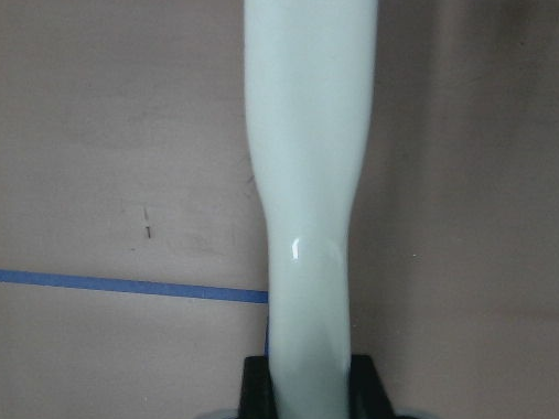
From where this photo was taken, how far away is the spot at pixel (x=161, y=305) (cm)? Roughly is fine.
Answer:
Approx. 40 cm
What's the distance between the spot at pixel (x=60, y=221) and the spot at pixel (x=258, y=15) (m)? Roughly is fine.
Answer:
Approx. 0.31 m
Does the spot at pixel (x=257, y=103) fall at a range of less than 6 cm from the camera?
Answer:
No
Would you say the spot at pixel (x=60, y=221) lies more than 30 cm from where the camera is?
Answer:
Yes
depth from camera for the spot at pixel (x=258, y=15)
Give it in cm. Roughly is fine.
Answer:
Approx. 15 cm
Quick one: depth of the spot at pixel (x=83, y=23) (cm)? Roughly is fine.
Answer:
Approx. 37 cm
